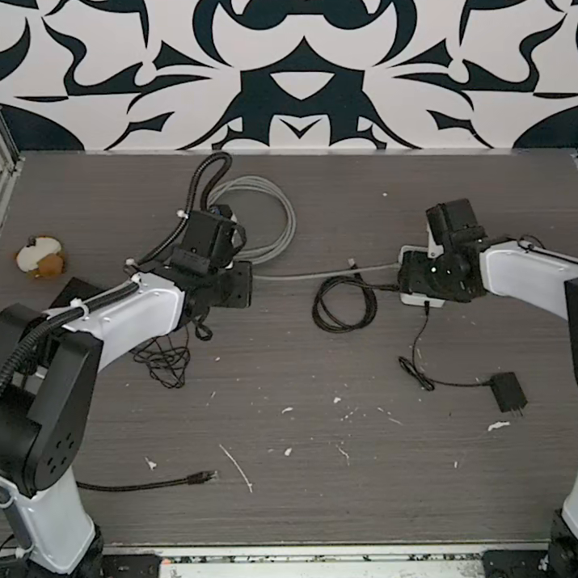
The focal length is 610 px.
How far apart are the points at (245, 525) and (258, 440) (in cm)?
11.5
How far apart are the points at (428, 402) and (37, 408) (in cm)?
61.2
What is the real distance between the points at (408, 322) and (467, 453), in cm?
21.5
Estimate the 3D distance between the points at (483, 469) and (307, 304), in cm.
35.5
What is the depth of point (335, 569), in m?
0.773
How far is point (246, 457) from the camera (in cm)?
86.4
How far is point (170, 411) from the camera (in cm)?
91.1
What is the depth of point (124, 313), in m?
0.588
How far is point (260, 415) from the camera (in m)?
0.904
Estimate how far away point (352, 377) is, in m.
0.940
